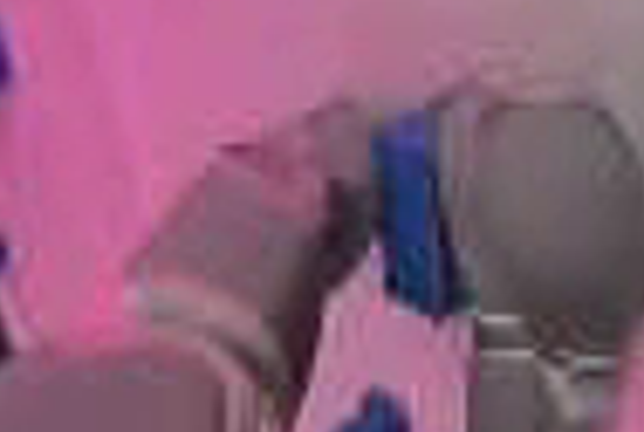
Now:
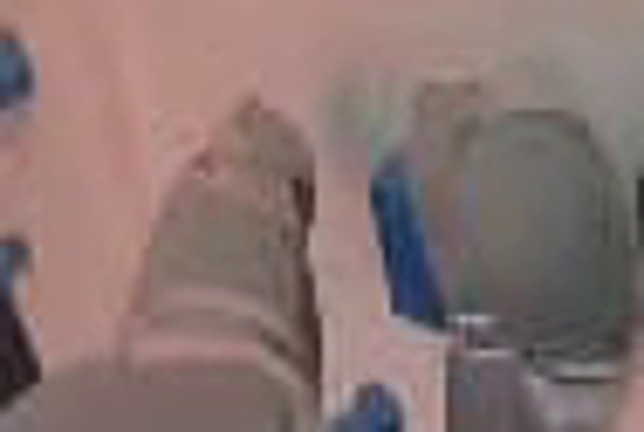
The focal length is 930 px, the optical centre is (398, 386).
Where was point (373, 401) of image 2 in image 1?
[377, 407]
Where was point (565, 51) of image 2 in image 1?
[603, 18]
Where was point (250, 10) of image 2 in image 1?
out of view
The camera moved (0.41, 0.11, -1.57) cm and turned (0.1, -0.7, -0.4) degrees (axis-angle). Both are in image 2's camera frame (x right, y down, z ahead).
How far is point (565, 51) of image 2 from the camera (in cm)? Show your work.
In image 1: (603, 18)
Lens distortion: too large to triangulate
Depth by eye: about 13.2 cm
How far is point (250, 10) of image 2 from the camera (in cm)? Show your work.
In image 1: out of view, so can't triangulate
Depth by eye: about 17.7 cm
